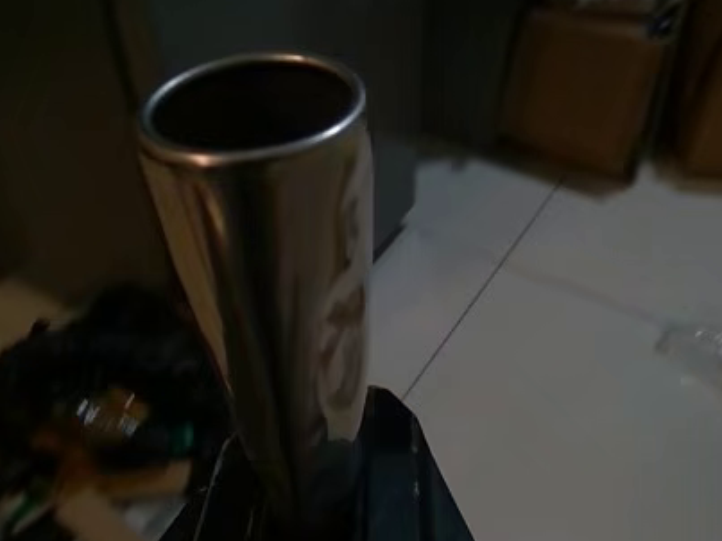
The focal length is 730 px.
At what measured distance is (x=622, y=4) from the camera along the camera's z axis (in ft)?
3.965

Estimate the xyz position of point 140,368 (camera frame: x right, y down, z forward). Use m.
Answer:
(-0.219, 0.098, 0.726)

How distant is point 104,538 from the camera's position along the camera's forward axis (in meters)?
0.645

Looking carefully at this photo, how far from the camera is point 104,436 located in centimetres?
67.4

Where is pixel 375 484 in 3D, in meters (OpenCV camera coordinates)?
(0.001, 0.021, 0.071)

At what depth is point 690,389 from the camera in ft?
3.209

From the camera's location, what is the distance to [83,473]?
694 mm

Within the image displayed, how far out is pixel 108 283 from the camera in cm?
97.5

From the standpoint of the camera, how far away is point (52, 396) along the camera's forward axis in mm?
676

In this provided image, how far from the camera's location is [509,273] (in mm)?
1174

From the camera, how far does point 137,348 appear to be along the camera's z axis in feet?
2.404

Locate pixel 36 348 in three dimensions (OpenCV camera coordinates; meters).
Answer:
(-0.301, 0.073, 0.681)
